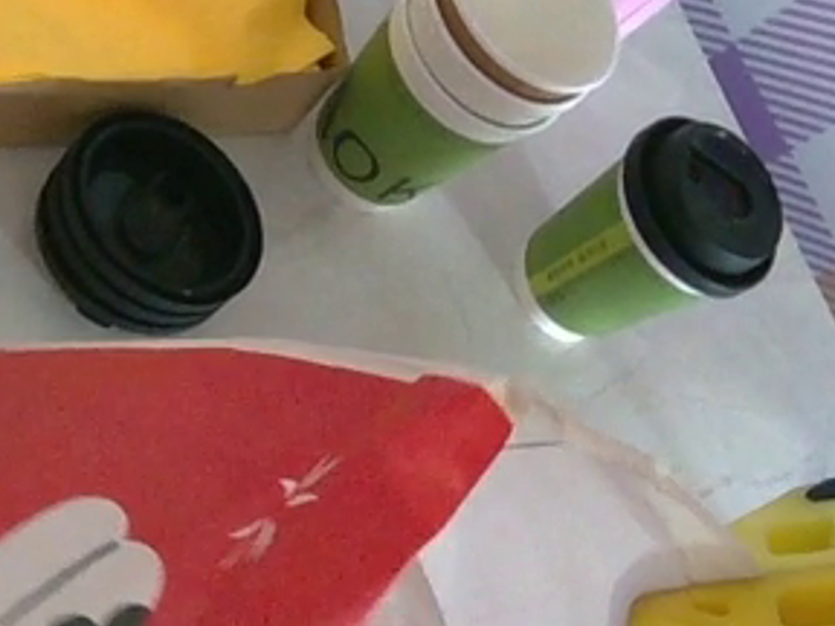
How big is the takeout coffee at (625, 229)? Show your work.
True size ≈ 12.6 cm
Opposite edges: (523, 260), (772, 185)
Size in the image = √((772 - 523)² + (260 - 185)²) = 260 px
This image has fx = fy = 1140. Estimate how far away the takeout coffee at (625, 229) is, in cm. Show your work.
Depth = focal length · true size / size in the image = 1140 · 12.6 / 260 = 55.2 cm
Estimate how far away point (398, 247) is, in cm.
57.4
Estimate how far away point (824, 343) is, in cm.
72.1
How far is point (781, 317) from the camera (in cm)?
70.8
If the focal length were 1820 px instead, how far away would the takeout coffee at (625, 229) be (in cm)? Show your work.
Depth = focal length · true size / size in the image = 1820 · 12.6 / 260 = 88.2 cm
